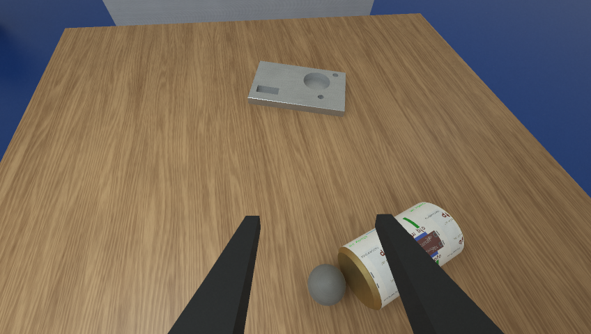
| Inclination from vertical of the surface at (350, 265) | 0° |
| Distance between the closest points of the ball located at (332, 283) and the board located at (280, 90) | 24.5 cm |
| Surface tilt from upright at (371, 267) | 87° |
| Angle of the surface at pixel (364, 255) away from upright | 66° |
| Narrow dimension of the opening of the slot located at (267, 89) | 1.6 cm |
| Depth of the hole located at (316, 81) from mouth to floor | 1.2 cm |
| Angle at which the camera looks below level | 58° |
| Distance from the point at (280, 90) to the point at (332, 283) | 31.0 cm |
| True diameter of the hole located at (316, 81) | 4.8 cm |
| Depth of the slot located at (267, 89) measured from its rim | 0.8 cm |
